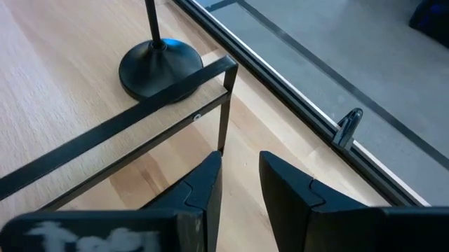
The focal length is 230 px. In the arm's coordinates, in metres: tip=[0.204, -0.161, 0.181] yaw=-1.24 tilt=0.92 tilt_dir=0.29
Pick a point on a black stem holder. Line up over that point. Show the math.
Black stem holder: at (163, 59)
Where the gripper would land: (224, 226)
Error right in the picture ≈ -0.057 m
Error up in the picture ≈ 0.093 m
Picture right, in the arm's axes = (cos(yaw), sin(yaw)) = (cos(-1.24), sin(-1.24)) = (0.325, -0.946)
Picture up, in the arm's axes = (-sin(yaw), cos(yaw)) = (0.946, 0.325)
Move = error right · picture right + error up · picture up = -0.057 · (0.325, -0.946) + 0.093 · (0.946, 0.325) = (0.069, 0.084) m
New position = tip + move = (0.204, -0.161) + (0.069, 0.084) = (0.273, -0.077) m
Distance to move = √(0.069² + 0.084²) = 0.109 m
Lined up to begin with (within 0.02 m)? 0.109 ≥ 0.02, so no
